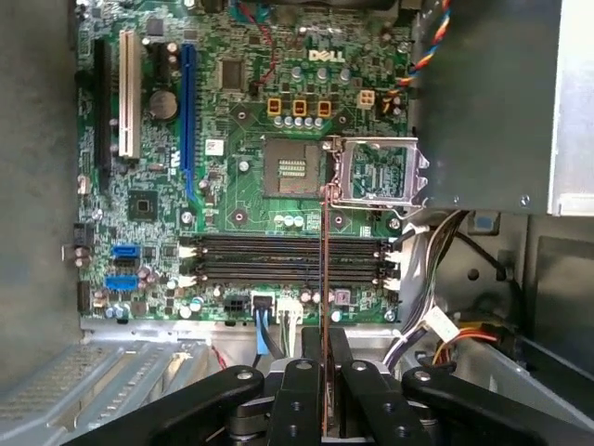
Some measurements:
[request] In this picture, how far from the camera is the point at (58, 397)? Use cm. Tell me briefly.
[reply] Approximately 20.4 cm.
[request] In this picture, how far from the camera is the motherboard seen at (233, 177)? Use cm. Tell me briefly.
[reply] Approximately 27.5 cm.
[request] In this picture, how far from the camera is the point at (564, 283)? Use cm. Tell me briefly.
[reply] Approximately 25.9 cm.
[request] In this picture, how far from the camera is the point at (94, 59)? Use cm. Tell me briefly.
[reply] Approximately 25.7 cm.
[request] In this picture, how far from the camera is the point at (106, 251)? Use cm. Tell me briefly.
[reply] Approximately 27.4 cm.
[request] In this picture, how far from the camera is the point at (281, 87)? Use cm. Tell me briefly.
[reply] Approximately 27.2 cm.
